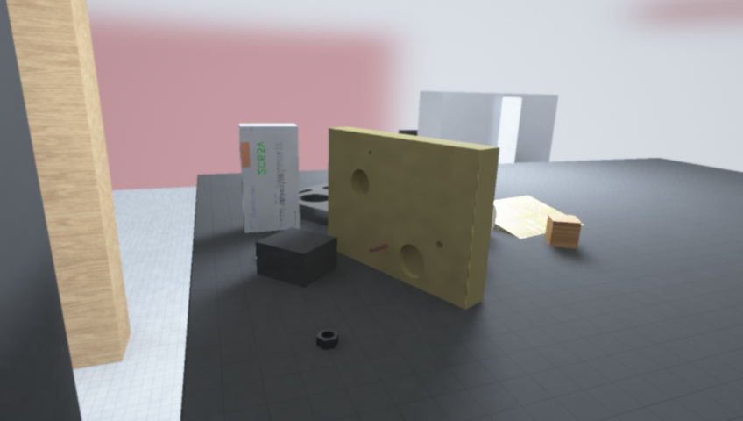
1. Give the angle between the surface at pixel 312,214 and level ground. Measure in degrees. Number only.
90
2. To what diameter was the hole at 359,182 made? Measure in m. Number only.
0.031
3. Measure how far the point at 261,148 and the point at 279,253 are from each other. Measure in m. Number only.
0.187
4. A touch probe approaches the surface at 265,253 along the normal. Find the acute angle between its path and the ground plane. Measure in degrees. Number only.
0
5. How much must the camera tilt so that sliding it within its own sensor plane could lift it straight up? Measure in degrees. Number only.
16
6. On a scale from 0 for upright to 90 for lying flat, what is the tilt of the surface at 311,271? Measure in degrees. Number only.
0
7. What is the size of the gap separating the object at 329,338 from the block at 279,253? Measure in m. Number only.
0.098
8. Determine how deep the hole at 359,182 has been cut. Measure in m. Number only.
0.013
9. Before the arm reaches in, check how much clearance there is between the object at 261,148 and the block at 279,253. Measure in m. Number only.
0.101
